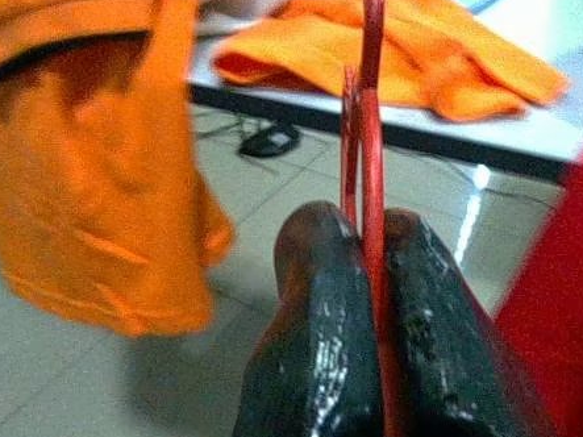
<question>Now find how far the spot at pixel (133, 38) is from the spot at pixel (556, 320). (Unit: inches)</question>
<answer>12.4 in</answer>
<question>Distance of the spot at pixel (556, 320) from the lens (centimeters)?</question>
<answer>30.0 cm</answer>
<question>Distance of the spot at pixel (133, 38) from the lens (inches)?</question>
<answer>13.7 in</answer>
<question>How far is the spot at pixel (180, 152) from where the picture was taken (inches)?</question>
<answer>14.6 in</answer>
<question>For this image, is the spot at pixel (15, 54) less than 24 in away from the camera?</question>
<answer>Yes</answer>
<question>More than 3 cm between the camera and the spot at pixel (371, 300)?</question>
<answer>Yes</answer>
